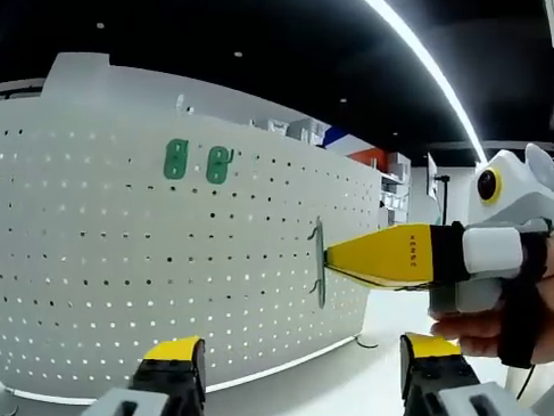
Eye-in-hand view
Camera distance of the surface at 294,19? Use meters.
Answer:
Estimated at 1.791 meters.
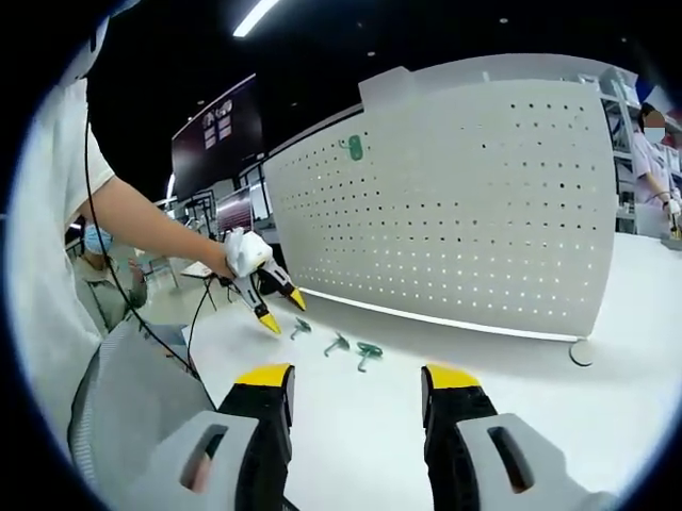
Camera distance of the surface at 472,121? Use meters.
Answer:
Estimated at 0.220 meters.
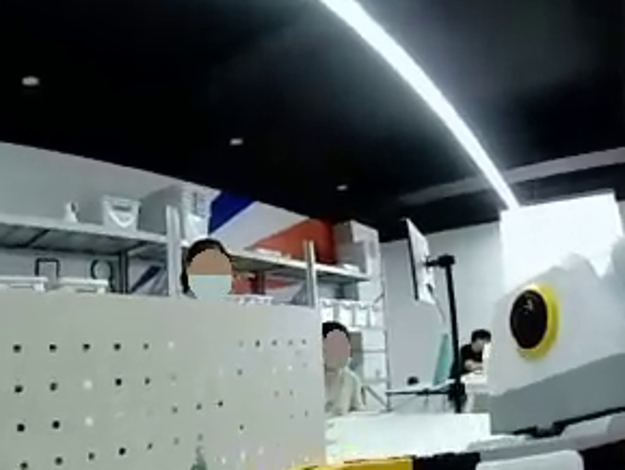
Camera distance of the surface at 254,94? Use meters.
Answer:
Estimated at 3.009 meters.
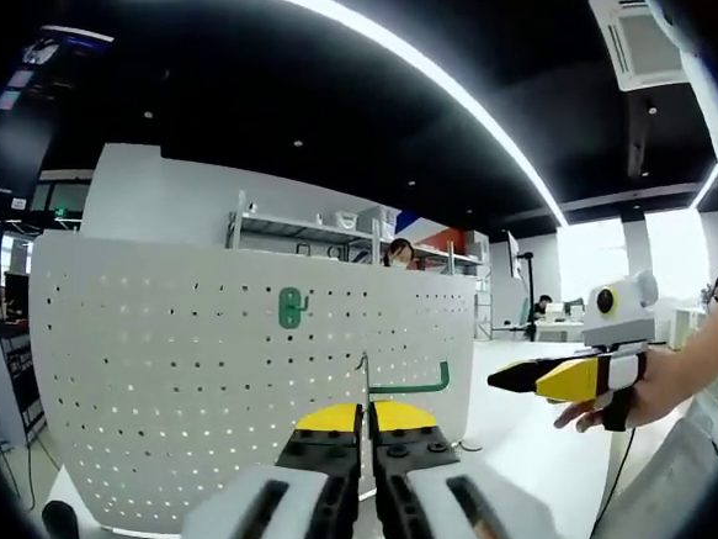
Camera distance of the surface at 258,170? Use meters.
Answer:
Estimated at 2.752 meters.
